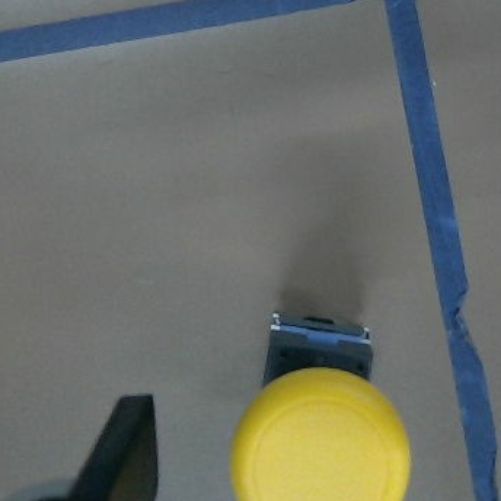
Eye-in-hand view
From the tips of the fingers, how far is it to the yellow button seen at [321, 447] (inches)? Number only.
0.4
